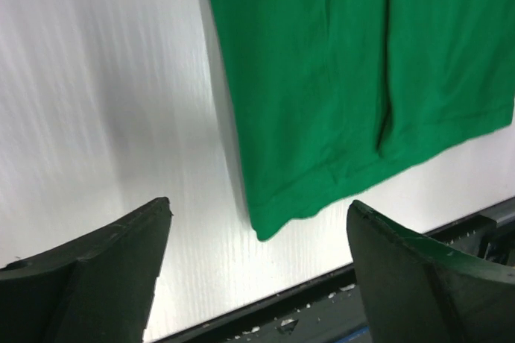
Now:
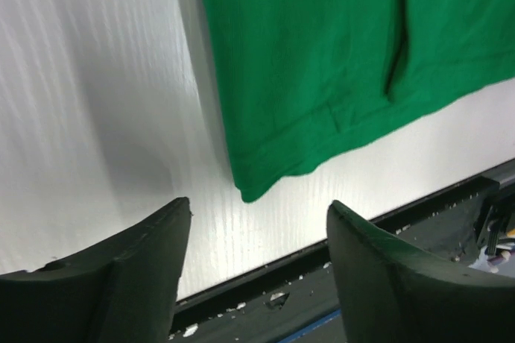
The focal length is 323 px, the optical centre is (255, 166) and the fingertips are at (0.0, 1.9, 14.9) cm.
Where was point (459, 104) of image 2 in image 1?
[444, 154]
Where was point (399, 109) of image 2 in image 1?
[390, 162]
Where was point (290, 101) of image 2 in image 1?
[295, 161]
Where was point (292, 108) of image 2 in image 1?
[297, 167]
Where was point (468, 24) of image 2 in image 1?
[445, 93]
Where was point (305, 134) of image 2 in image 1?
[308, 186]
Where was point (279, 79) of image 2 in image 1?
[286, 145]
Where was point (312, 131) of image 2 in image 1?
[314, 183]
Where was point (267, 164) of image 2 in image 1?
[278, 210]
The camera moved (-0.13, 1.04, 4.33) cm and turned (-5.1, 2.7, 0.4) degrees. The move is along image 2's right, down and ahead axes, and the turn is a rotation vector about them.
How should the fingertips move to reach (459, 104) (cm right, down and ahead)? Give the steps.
In image 1: (444, 154)
Lens distortion: small
Without the rotation = (444, 154) rotated by (5.1, -2.7, -0.4) degrees = (425, 124)
Shift in x = 425 - 459 = -34 px
Pixels from centre = 425 - 255 = 170 px
Depth = (focal length * move right - pixels from centre * move ahead) / shift = (323 * (-0.13) - 170 * 4.33) / (-34) = (-41.99 - 736.1) / (-34) = -778.09 / (-34) = 22.9 cm
Right of the camera ≈ 14.7 cm
Down from the camera ≈ -4.5 cm
From the fingertips = (right, down, depth) - fingertips = (14.7, -4.5, 22.9) - (0.0, 1.9, 14.9) = (14.7, -6.4, 8.0) cm
Between the fingers? no
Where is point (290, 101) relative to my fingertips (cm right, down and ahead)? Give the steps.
In image 1: (295, 161)
Lens distortion: small
Without the rotation = (295, 161) rotated by (5.1, -2.7, -0.4) degrees = (280, 132)
Shift in y = 132 - 101 = 31 px
Pixels from centre = 132 - 166 = -34 px
Depth = (focal length * move down - pixels from centre * move ahead) / shift = (323 * 1.04 - (-34) * 4.33) / 31 = (335.92 - (-147.22)) / 31 = 483.14 / 31 = 15.6 cm
Right of the camera = (x - centre x) * depth / focal length = (290 - 255) * 15.6 / 323 = 1.7 cm
Down from the camera = (y - centre y) * depth / focal length = (101 - 166) * 15.6 / 323 = -3.1 cm
From the fingertips = (right, down, depth) - fingertips = (1.7, -3.1, 15.6) - (0.0, 1.9, 14.9) = (1.7, -5.0, 0.7) cm
Between the fingers? no
